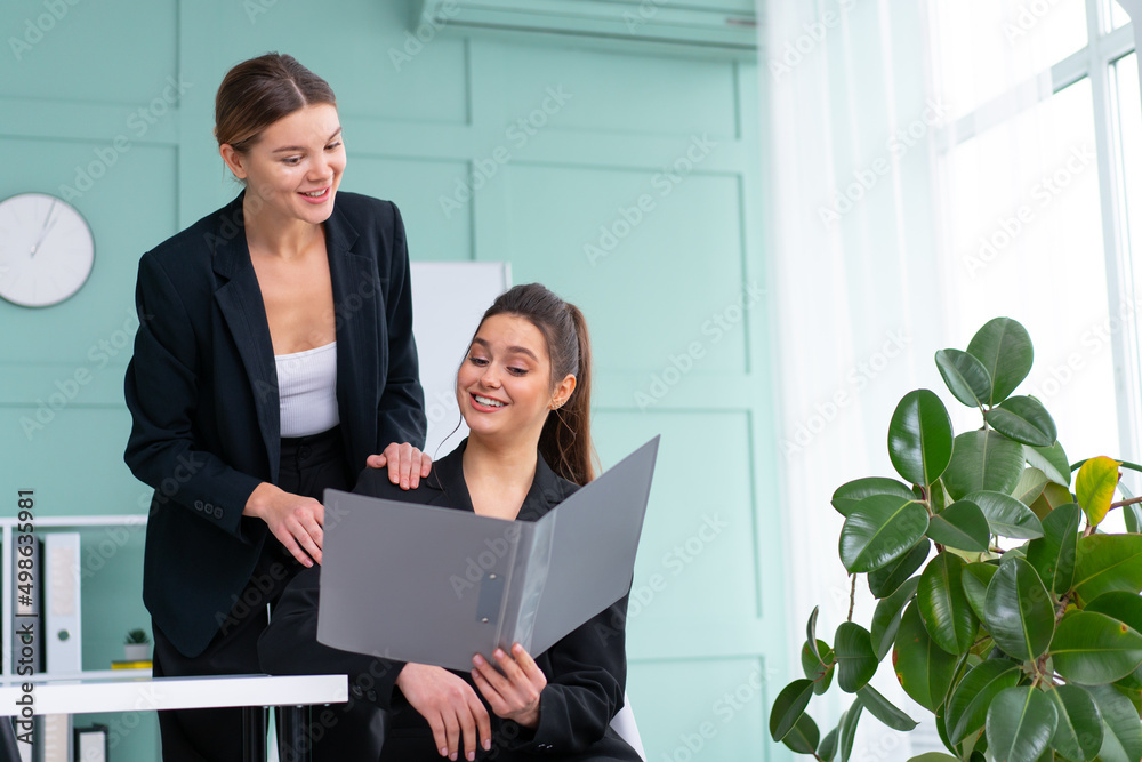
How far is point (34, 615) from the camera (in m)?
2.87
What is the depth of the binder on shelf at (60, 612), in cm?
289.1
